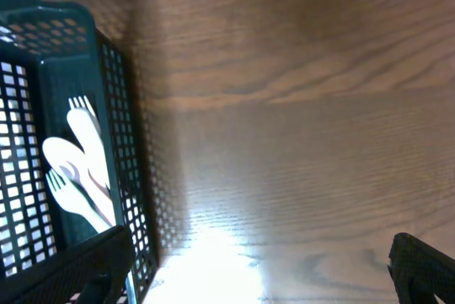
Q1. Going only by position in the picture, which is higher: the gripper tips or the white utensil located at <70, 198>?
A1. The white utensil located at <70, 198> is higher in the picture.

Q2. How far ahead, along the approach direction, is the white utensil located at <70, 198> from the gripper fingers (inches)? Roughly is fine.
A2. Roughly 7 inches.

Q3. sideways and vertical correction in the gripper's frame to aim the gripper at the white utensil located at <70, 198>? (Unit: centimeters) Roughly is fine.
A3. Move 20 centimeters left and 9 centimeters down.

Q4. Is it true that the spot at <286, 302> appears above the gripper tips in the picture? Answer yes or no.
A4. No.

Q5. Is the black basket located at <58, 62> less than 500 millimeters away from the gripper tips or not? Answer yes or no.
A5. Yes

